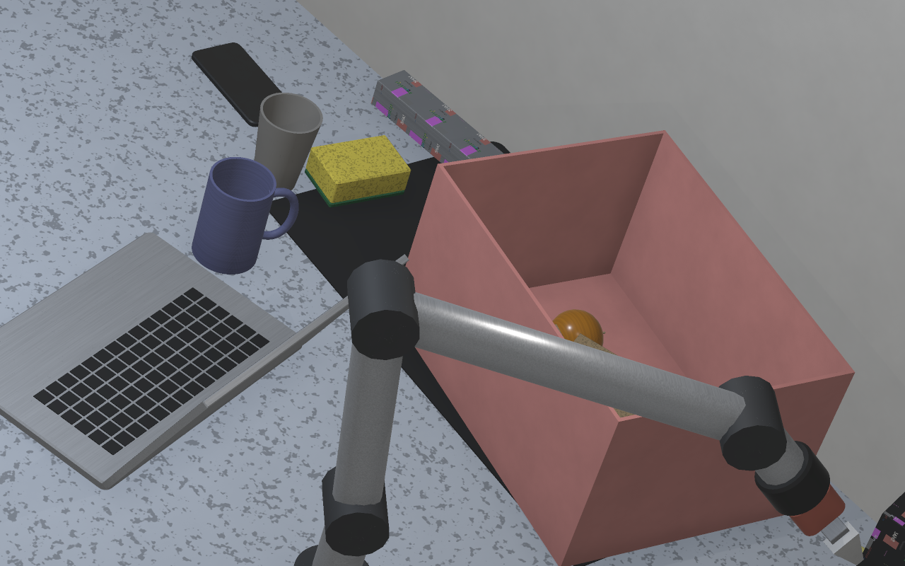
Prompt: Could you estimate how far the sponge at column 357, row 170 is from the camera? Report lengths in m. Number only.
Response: 3.29

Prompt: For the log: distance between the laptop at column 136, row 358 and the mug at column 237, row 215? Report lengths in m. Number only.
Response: 0.21

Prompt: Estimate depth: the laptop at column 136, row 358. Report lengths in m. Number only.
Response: 3.01

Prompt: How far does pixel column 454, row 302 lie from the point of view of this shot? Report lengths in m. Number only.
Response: 3.06

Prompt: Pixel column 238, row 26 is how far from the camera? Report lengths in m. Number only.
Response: 3.52

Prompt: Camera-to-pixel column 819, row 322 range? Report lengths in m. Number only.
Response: 3.58

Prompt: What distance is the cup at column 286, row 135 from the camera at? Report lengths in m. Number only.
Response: 3.22

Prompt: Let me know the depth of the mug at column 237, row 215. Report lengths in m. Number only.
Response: 3.11

